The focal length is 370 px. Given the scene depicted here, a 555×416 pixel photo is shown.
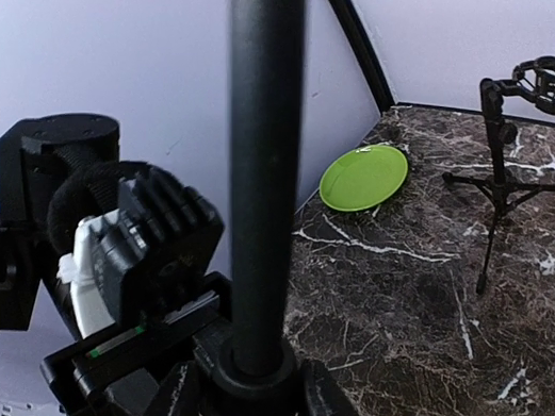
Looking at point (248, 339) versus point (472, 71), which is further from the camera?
point (472, 71)

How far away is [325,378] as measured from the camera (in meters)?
0.082

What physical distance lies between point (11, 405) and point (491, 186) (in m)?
0.579

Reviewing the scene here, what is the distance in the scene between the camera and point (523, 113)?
20.10 inches

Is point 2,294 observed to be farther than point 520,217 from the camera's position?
No

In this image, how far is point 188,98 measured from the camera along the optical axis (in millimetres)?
511

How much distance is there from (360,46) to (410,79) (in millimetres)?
118

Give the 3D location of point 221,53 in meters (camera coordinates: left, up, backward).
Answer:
(0.084, 0.237, -0.522)

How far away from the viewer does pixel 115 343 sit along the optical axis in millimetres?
134

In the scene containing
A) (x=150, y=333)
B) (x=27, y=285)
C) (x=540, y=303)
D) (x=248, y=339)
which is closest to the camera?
(x=248, y=339)

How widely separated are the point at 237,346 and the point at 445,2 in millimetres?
603

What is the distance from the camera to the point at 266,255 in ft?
0.202

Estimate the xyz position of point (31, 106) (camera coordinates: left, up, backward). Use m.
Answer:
(0.318, 0.130, -0.386)

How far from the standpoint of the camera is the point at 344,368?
38.5 cm

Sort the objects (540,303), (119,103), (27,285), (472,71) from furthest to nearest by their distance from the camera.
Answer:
(472,71), (119,103), (540,303), (27,285)

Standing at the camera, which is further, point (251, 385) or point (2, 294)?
point (2, 294)

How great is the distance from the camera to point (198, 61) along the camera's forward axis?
0.505 m

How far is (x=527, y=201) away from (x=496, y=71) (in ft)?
0.772

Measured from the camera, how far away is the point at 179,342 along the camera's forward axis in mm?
142

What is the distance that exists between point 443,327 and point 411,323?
0.125 ft

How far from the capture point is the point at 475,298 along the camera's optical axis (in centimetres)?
36.4

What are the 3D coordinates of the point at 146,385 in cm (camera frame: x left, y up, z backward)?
(4.8, -6.8, -12.1)

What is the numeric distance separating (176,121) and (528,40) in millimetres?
546
